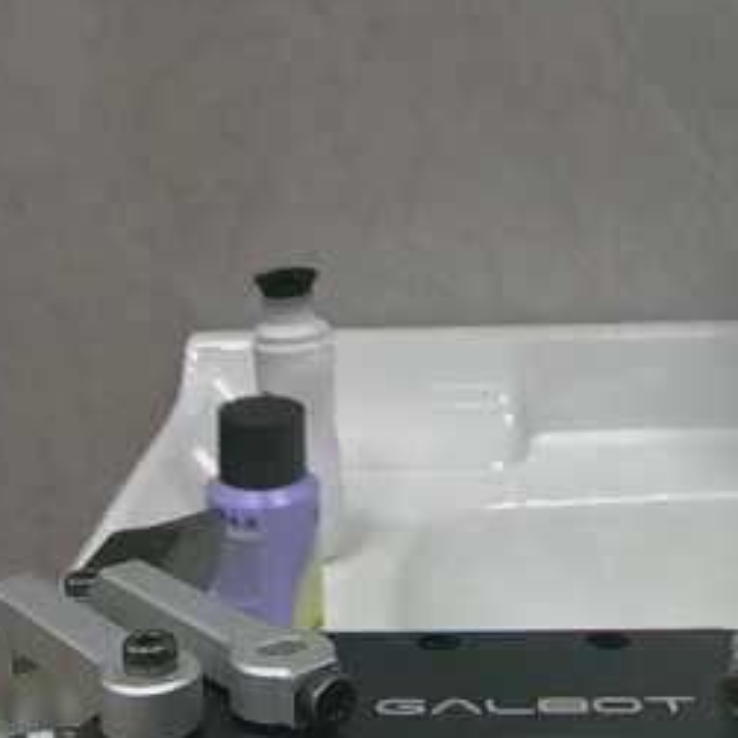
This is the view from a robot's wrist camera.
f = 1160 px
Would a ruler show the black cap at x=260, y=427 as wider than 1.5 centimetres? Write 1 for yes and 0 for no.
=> 1
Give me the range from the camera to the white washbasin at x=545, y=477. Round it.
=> Somewhere near 68 centimetres.
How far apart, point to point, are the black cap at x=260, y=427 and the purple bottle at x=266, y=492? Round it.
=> Somewhere around 2 centimetres.
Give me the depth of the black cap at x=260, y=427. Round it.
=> The black cap at x=260, y=427 sits about 42 centimetres away.
